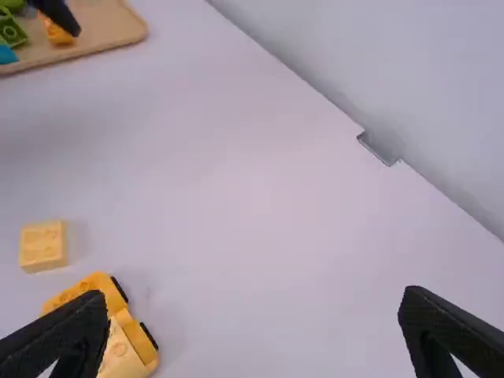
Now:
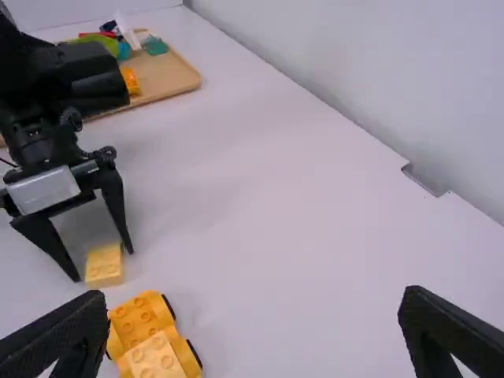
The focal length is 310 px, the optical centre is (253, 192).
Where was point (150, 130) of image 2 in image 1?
[89, 88]
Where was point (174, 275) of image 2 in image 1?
[124, 253]
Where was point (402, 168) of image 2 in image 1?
[358, 137]
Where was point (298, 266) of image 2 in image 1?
[255, 239]
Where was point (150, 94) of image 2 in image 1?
[84, 45]
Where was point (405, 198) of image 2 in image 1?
[360, 168]
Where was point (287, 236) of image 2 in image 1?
[244, 208]
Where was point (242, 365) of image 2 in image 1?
[199, 342]
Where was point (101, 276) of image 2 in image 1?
[38, 260]
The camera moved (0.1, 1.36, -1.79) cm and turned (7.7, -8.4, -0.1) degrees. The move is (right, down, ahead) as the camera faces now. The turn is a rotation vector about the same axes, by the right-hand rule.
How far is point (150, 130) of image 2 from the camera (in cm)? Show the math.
Match in image 1: (89, 88)
Lens distortion: small
With the camera's turn undone = (89, 88) rotated by (-7.7, 8.4, 0.1) degrees = (148, 137)
Parallax in y = 137 − 130 = 7 px, too small to triangulate
Estimated depth ≈ 47.1 cm
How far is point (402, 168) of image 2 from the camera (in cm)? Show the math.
Match in image 1: (358, 137)
Lens distortion: small
With the camera's turn undone = (358, 137) rotated by (-7.7, 8.4, 0.1) degrees = (410, 177)
Parallax in y = 177 − 168 = 9 px, too small to triangulate
Estimated depth ≈ 46.0 cm
